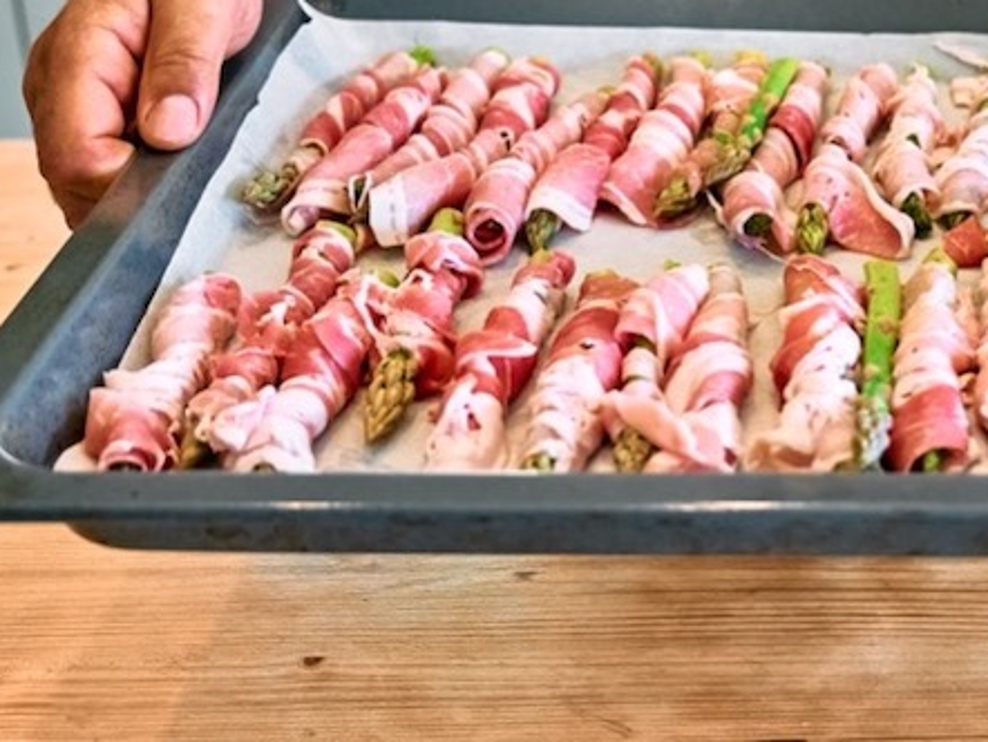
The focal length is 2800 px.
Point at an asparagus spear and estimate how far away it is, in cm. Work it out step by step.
Position in the image: (399, 363)
Edges: (372, 441), (452, 206)
Size in the image = √((452 - 372)² + (441 - 206)²) = 248 px
True size ≈ 7.3 cm
Distance = focal length · true size / size in the image = 2800 · 7.3 / 248 = 82.4 cm
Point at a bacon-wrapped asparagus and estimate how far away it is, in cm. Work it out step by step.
Position in the image: (269, 329)
Edges: (179, 463), (347, 226)
Size in the image = √((347 - 179)² + (463 - 226)²) = 291 px
True size ≈ 8.8 cm
Distance = focal length · true size / size in the image = 2800 · 8.8 / 291 = 84.7 cm
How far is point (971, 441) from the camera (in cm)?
79.3
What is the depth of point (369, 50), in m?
1.014
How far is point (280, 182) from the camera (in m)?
0.920
